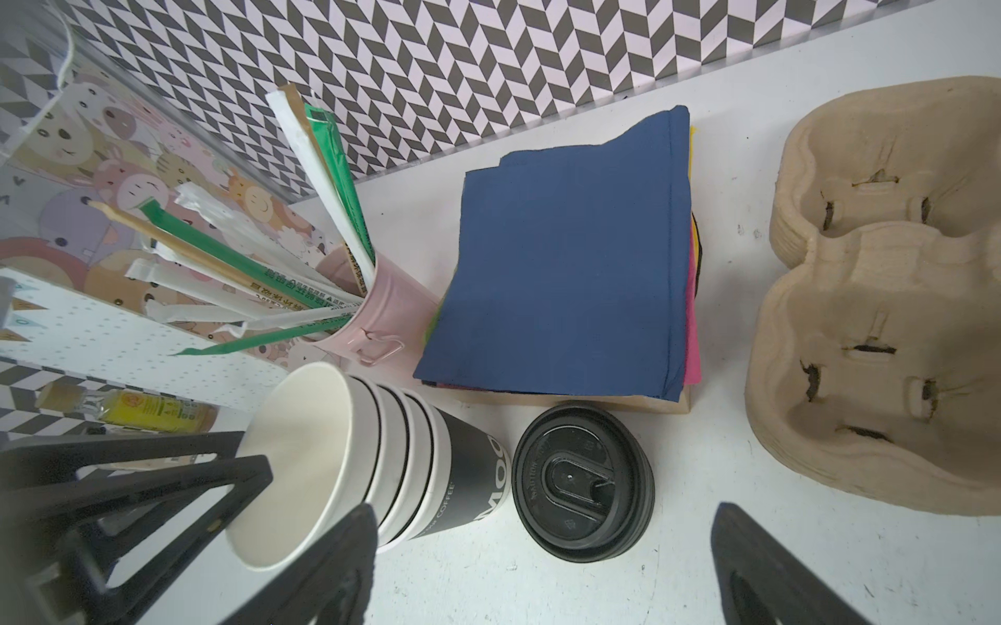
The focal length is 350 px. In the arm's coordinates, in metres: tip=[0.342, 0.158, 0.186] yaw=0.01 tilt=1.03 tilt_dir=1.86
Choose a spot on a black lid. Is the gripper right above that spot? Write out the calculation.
Black lid: at (581, 481)
Spot straight below the gripper: (624, 528)
Gap right in the picture: about -0.022 m
Gap up in the picture: about 0.023 m
Picture right, in the arm's axes = (cos(yaw), sin(yaw)) = (cos(0.01), sin(0.01)) = (1.000, 0.010)
Picture up, in the arm's axes = (-sin(yaw), cos(yaw)) = (-0.010, 1.000)
Move = gap right * picture right + gap up * picture up = -0.022 * (1.000, 0.010) + 0.023 * (-0.010, 1.000) = (-0.022, 0.023) m
Target = tip + move = (0.342, 0.158) + (-0.022, 0.023) = (0.320, 0.181) m
Length of the move = sqrt((-0.022)^2 + 0.023^2) = 0.032 m
Lined up (within 0.02 m)? 0.032 >= 0.02, so no
